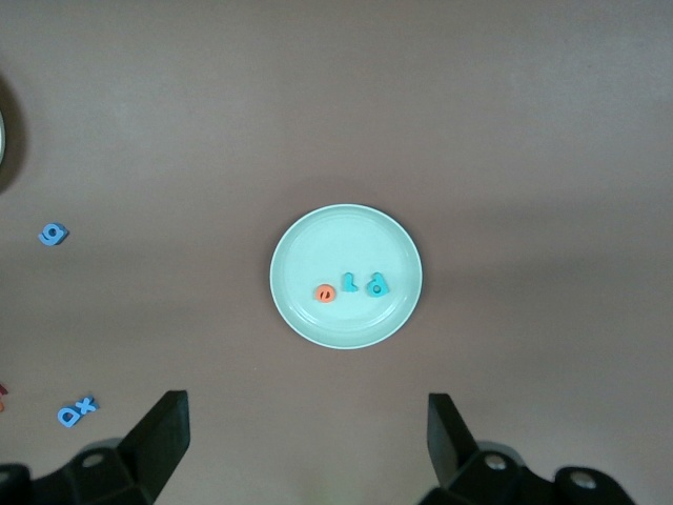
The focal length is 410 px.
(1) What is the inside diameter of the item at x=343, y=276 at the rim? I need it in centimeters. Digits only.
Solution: 19
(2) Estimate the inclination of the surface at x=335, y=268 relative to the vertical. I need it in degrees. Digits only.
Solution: 89
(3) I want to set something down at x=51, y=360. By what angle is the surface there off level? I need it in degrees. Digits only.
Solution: 0
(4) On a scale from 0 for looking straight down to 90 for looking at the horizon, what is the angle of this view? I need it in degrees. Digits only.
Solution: 14
